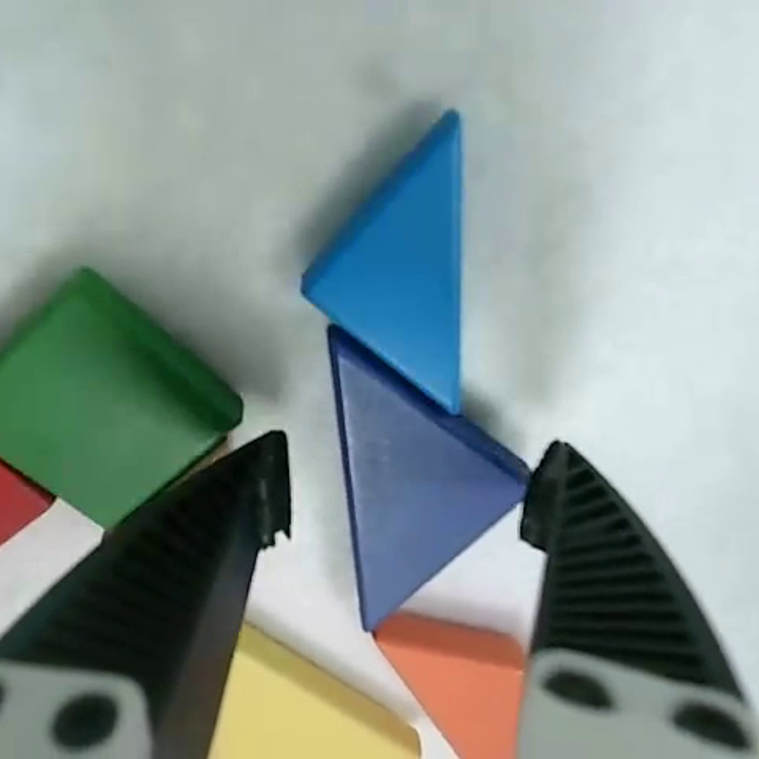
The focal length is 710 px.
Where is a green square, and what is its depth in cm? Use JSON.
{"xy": [92, 396], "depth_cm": 11.9}
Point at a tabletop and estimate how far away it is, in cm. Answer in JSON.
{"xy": [48, 128], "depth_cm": 10.5}
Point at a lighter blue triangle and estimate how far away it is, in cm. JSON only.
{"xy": [404, 268], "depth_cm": 11.3}
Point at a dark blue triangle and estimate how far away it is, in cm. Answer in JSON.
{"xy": [419, 484], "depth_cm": 13.2}
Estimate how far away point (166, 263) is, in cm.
11.6
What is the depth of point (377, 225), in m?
0.11
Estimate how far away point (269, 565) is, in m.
0.15
